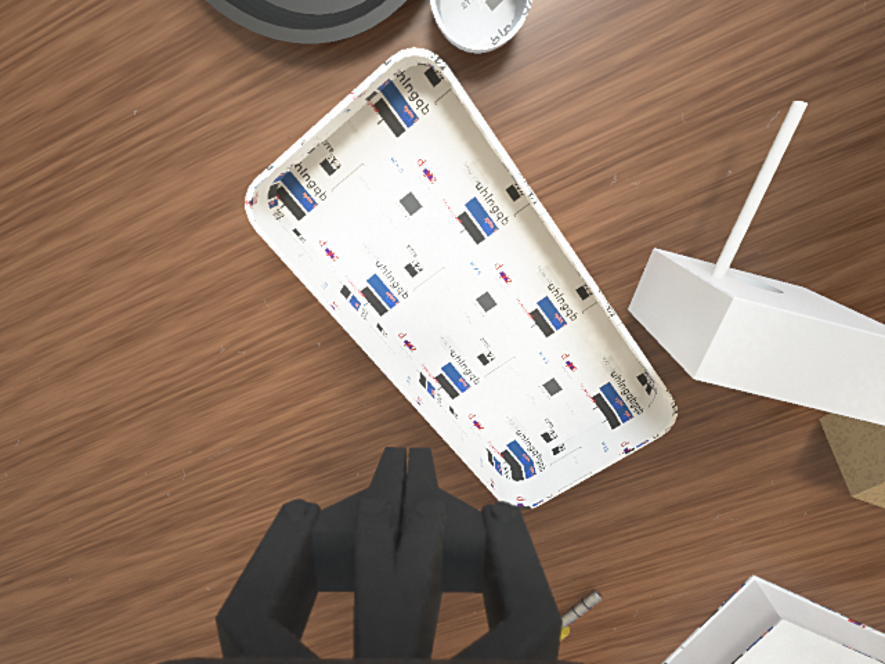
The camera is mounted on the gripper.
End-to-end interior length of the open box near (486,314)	17.1 centimeters
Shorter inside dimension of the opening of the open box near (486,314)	8.2 centimeters
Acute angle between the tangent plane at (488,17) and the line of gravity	90°
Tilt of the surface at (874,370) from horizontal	0°
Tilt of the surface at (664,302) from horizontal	90°
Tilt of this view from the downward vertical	22°
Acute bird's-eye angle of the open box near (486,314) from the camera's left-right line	52°
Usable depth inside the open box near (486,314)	2.8 centimeters
